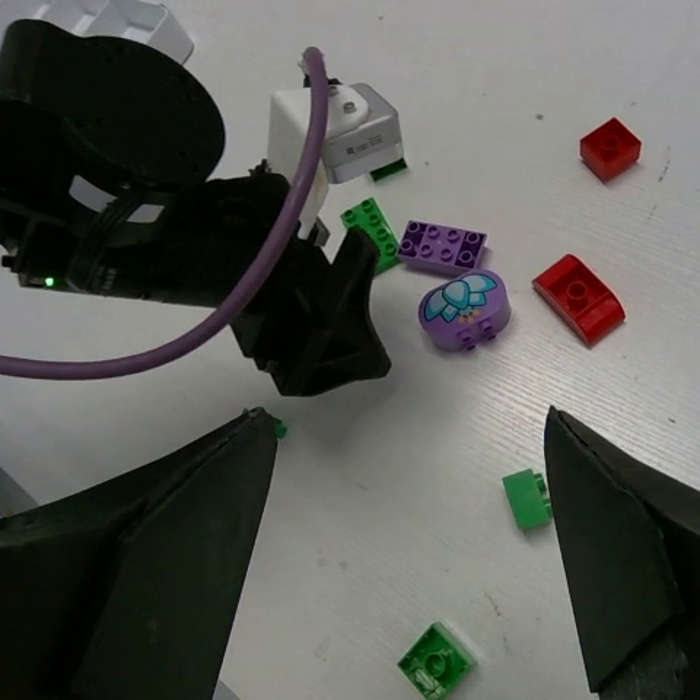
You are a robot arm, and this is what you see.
Cutting the print down the middle and keeping only the left piece, would you still have most of the green brick at <527, 499>?
Answer: no
Would the centre of the photo get closer to the flower brick at <463, 314> if the flower brick at <463, 314> were nudged slightly rightward?
Answer: no
If the items were numbered upward starting from the bottom of the picture, which of the flower brick at <463, 314> or the green brick at <527, 499> gets the smaller number?
Answer: the green brick
